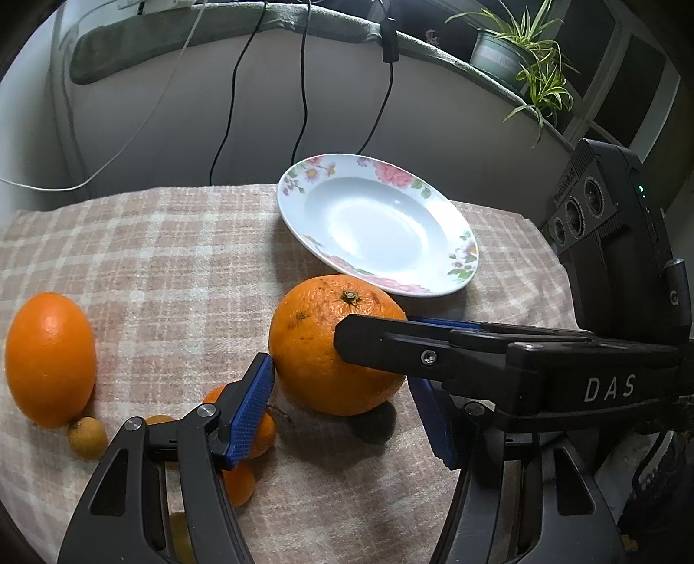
Out of the surface at [367, 408] and the surface at [265, 166], the one further from the camera is the surface at [265, 166].
From the surface at [239, 106] to the surface at [337, 339] it is 338 mm.
The camera's distance to the surface at [239, 106] comes out to 271 mm.
The distance from the camera to the surface at [235, 138] is 308 mm.
